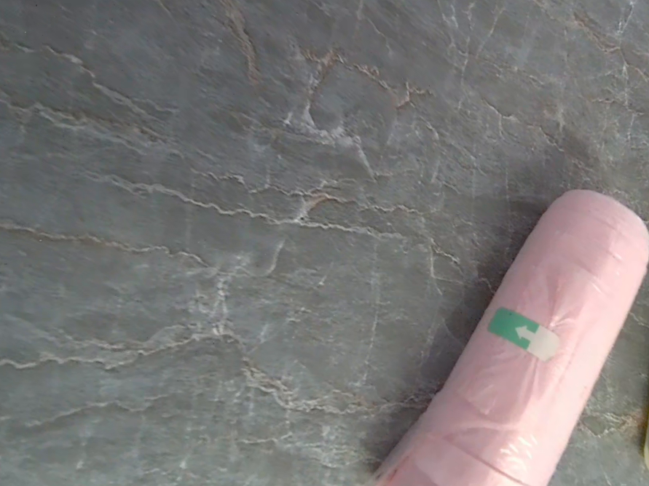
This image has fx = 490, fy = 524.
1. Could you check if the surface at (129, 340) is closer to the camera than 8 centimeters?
nope
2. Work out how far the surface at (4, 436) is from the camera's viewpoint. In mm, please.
173 millimeters
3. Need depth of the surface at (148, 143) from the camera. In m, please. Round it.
0.18 meters
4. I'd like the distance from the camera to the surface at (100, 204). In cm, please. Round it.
18 centimeters
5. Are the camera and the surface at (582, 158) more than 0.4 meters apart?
nope
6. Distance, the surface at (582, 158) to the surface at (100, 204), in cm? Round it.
19 centimeters
